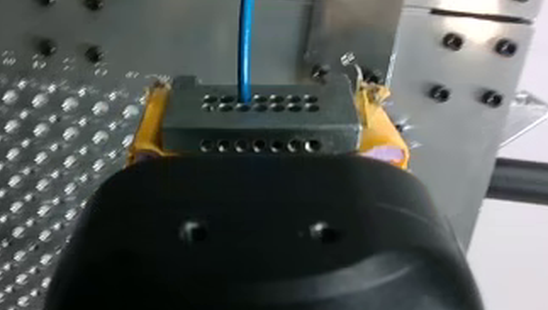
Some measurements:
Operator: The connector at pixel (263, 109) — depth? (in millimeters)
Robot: About 118 mm
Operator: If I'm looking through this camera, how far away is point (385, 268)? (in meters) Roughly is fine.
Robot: About 0.07 m
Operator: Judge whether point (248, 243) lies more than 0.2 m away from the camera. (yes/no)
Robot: No
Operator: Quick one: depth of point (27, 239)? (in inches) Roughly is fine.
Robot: About 14 in
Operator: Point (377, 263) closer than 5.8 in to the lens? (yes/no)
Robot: Yes
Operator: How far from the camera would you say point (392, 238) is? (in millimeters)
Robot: About 70 mm
